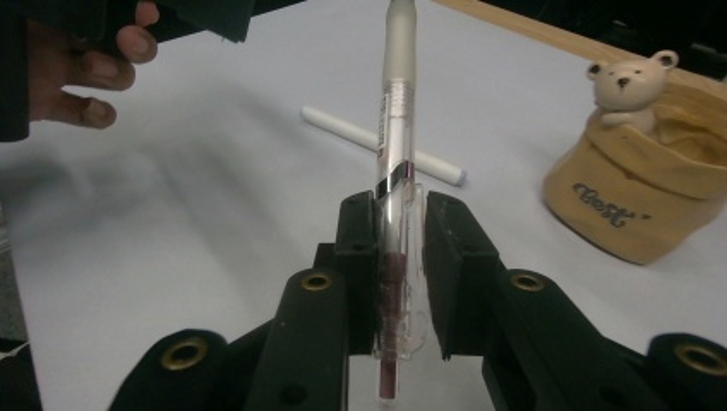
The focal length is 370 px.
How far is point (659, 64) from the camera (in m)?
0.169
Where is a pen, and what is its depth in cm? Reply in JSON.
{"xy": [395, 187], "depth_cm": 8.9}
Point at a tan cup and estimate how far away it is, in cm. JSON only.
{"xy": [635, 187], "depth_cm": 18.6}
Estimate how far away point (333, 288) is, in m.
0.068
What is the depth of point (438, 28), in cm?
44.0
